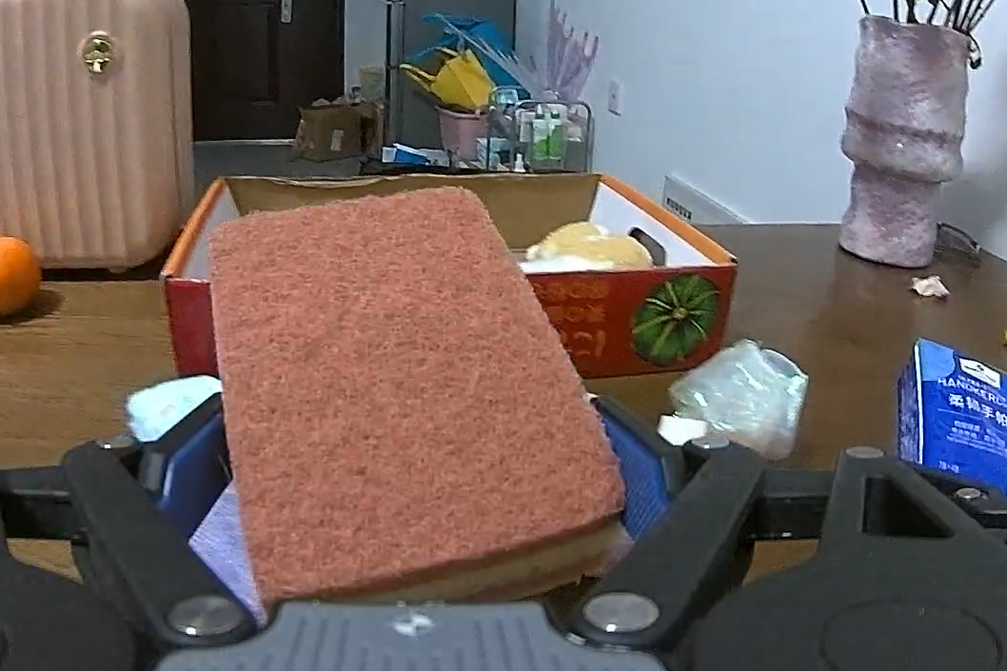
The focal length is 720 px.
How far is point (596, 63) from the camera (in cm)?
205.6
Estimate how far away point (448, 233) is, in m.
0.16
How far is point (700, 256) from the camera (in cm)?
42.5
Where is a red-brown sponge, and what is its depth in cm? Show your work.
Location: (417, 440)
Opposite edges: (227, 427), (576, 377)
Size in pixels = sqrt((576 - 227)^2 + (427 - 377)^2) = 353 px
Physical size ≈ 6.5 cm
Distance from the camera = focal length * physical size / size in pixels = 720 * 6.5 / 353 = 13.3 cm
